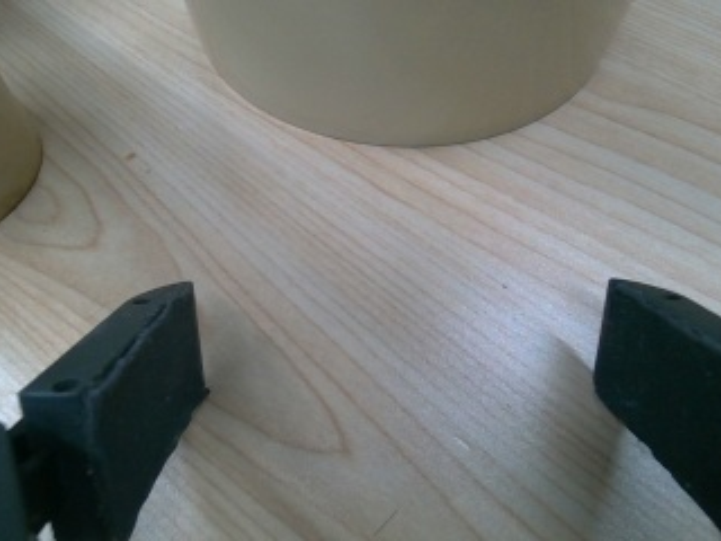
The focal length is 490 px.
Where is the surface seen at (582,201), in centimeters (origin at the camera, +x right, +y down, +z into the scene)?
(5.6, -1.7, 12.4)

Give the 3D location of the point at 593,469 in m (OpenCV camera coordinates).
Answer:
(0.045, 0.038, 0.093)

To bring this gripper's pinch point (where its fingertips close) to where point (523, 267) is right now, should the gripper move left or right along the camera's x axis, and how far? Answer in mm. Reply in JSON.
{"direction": "right", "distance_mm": 30}

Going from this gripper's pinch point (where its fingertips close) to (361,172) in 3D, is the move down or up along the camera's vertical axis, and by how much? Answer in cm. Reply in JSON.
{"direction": "up", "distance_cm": 3.2}

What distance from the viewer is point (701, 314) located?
0.230 feet

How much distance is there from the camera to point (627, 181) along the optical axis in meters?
0.127

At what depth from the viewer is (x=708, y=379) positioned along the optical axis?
0.205ft

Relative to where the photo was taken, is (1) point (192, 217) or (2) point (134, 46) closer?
(1) point (192, 217)

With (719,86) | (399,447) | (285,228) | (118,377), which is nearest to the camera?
(118,377)

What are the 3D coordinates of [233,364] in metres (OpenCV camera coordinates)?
(-0.027, 0.020, 0.103)

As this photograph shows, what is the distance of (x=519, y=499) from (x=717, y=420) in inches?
1.61

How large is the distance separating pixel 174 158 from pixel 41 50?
0.219 ft

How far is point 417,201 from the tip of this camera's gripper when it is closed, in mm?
27

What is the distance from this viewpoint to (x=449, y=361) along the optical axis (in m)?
0.104

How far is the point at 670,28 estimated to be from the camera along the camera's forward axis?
15.8 cm

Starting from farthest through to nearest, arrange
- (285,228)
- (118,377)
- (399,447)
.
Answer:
(285,228)
(399,447)
(118,377)

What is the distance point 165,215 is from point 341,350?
0.056 m

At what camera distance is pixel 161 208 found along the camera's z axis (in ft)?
0.399

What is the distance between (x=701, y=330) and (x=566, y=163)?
75mm

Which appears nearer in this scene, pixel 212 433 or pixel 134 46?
pixel 212 433

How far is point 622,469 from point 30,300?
0.129 m

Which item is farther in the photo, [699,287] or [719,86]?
[719,86]

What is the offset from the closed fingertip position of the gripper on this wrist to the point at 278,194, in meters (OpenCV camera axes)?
(-0.029, -0.026, 0.012)

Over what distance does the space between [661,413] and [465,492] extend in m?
0.038

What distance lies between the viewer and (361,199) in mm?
124

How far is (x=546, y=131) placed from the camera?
13.5 centimetres

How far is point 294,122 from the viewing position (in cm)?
13.5
